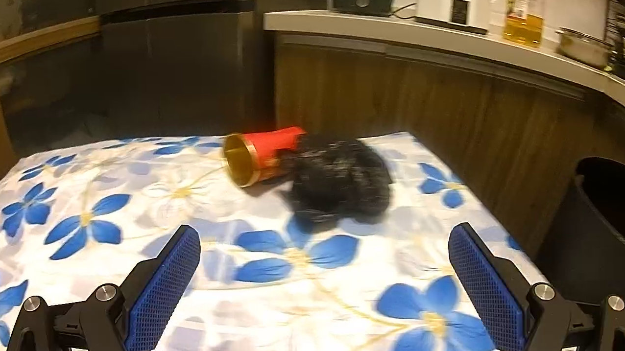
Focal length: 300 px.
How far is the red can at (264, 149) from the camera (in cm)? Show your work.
Physical size: about 4.9 cm
Opposite edges: (262, 132), (268, 180)
Apparent size = sqrt((268 - 262)^2 + (180 - 132)^2) = 48 px
Depth = focal length * physical size / apparent size = 300 * 4.9 / 48 = 30.6 cm
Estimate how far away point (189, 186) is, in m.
0.306
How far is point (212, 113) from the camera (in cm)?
84.5
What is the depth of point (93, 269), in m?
0.183
